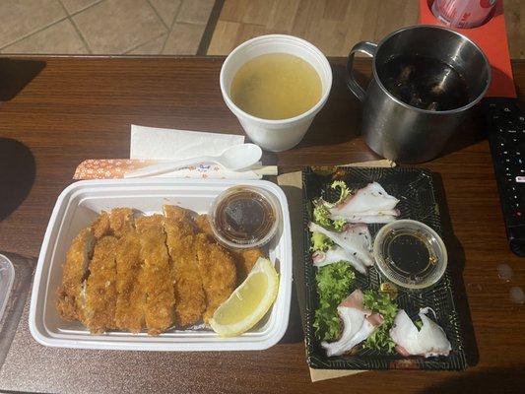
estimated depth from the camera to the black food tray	0.547 meters
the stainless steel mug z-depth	0.532 meters
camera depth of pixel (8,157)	0.619 meters
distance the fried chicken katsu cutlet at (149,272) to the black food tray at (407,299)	0.229 meters
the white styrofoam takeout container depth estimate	0.589 meters
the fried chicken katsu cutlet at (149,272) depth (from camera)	0.543 meters
